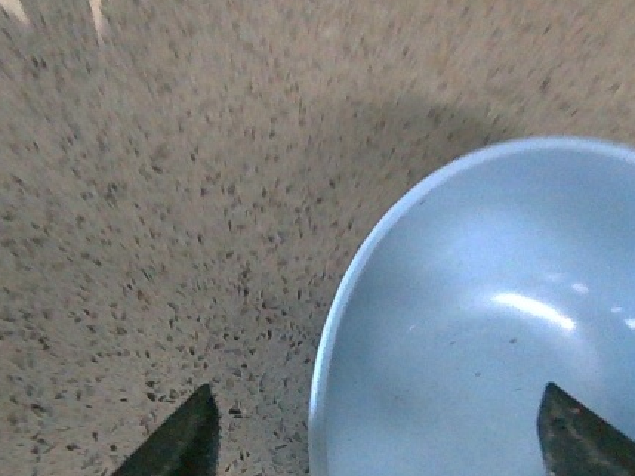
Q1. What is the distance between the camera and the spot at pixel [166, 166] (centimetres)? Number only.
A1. 17.7

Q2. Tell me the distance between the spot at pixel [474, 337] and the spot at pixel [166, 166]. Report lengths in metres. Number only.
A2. 0.103

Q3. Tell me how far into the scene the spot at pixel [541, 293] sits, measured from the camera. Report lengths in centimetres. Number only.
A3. 17.1

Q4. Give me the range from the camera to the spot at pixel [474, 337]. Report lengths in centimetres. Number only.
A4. 16.9

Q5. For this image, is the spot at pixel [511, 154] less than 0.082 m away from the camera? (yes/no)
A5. No.

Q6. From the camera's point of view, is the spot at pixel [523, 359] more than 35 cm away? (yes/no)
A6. No.

